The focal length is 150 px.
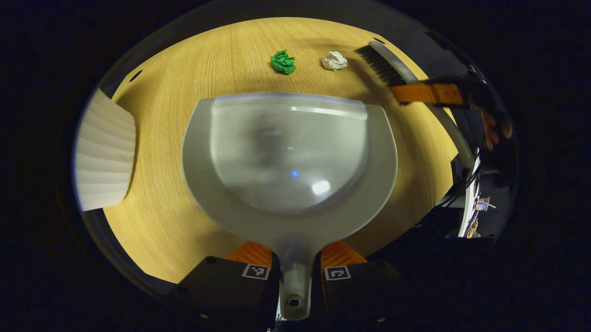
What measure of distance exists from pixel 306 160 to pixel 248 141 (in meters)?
0.064

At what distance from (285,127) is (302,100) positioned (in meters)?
0.038

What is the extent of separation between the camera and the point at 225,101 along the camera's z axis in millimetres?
135

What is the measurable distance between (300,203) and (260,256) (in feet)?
0.239

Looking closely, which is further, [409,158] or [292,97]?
[409,158]

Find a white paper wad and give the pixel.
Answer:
(334, 61)

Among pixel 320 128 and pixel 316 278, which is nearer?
pixel 316 278

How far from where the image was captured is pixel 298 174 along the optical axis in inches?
5.79

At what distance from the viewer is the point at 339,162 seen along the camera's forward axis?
150 mm

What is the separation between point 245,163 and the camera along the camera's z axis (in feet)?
0.470

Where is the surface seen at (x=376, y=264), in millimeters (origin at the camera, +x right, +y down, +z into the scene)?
(50, 67, 61)

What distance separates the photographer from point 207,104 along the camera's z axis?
12.9 cm

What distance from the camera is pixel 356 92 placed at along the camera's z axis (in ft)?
0.627

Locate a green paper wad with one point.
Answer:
[283,62]

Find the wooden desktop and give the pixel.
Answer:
[175,152]

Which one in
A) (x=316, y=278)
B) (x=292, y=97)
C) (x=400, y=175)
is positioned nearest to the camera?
(x=316, y=278)

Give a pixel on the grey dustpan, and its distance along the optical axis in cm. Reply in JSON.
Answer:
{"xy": [288, 157], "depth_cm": 14.8}

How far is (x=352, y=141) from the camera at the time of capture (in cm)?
15.1

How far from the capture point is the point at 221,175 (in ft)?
0.457

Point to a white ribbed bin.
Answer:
(104, 154)

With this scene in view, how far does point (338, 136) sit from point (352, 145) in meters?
0.019

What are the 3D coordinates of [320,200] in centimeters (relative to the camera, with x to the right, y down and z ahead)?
(2.6, 3.7, 14.4)
